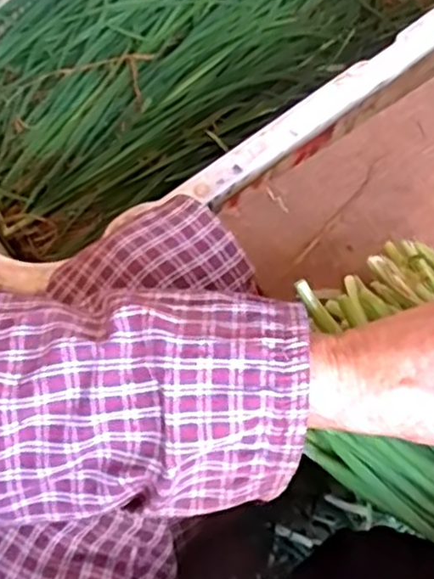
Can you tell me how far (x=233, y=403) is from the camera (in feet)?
0.885

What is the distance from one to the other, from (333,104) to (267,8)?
31.9cm

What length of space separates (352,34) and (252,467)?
0.589 metres

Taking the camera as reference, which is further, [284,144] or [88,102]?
[88,102]

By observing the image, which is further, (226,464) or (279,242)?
(279,242)

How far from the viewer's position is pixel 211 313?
0.949ft

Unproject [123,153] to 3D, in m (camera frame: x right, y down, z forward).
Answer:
(-0.098, -0.144, 0.697)

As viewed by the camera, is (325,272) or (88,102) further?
(88,102)

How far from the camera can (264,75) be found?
2.319 feet

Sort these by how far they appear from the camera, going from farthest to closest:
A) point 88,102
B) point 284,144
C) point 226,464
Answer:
1. point 88,102
2. point 284,144
3. point 226,464

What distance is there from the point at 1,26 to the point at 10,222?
0.872ft

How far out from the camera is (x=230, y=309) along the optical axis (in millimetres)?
291

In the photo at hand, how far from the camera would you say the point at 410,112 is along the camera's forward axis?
457 mm

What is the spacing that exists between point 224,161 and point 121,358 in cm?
22.1

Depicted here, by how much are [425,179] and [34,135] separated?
44.7cm

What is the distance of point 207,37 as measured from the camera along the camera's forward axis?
724 mm

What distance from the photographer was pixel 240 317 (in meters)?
0.286

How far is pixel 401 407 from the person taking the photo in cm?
26.7

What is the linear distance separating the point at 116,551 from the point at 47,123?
48.6 centimetres

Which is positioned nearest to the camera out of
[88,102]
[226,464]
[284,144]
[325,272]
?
[226,464]

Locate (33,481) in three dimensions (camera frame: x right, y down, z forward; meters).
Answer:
(-0.078, 0.081, 0.293)

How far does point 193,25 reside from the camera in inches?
28.62

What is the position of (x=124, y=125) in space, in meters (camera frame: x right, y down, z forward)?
(-0.099, -0.177, 0.709)
